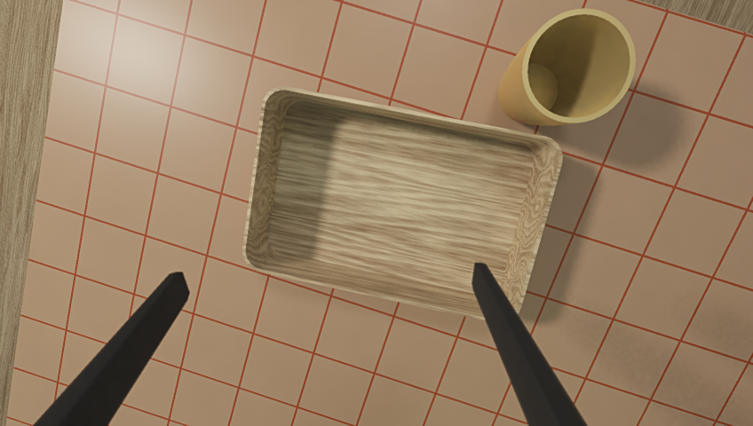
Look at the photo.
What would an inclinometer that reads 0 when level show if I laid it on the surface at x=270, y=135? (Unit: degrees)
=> About 90°.
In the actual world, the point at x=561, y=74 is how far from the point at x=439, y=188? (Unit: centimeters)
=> About 10.3 cm.
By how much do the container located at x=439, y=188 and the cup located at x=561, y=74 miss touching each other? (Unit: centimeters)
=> About 0.6 cm.
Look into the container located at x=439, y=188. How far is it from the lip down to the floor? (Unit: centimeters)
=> About 3.8 cm.
